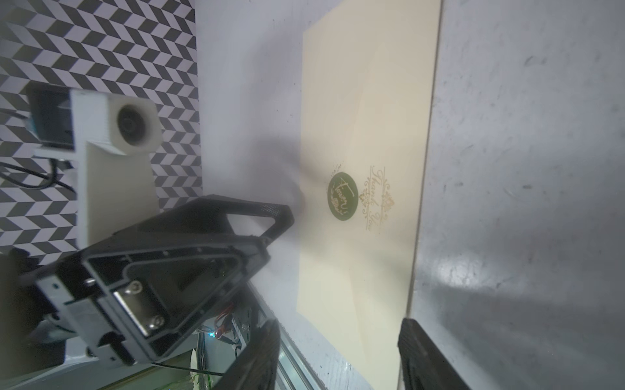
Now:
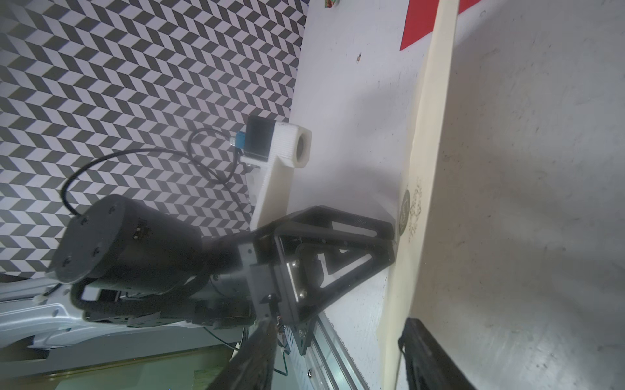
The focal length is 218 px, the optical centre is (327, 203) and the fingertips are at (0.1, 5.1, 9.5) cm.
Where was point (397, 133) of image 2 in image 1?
[298, 82]
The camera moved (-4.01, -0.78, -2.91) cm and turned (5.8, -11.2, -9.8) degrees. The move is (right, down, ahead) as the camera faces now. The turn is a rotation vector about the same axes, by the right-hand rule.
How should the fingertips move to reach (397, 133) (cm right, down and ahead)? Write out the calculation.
Same point in image 1: (298, 82)
Lens distortion: small
Without the rotation = (298, 82) rotated by (-5.8, 11.2, 9.8) degrees = (359, 110)
Parallax in x = 359 - 397 = -38 px
Pixels from centre = 359 - 327 = 32 px
Depth = (focal length * move right - pixels from centre * move ahead) / parallax = (218 * (-4.01) - 32 * (-2.91)) / (-38) = (-874.18 - (-93.12)) / (-38) = -781.06 / (-38) = 20.6 cm
Right of the camera: about 6.5 cm
Down from the camera: about -6.2 cm
From the fingertips = (right, down, depth) - fingertips = (6.5, -6.2, 20.6) - (0.1, 5.1, 9.5) = (6.4, -11.3, 11.1) cm
Between the fingers? no
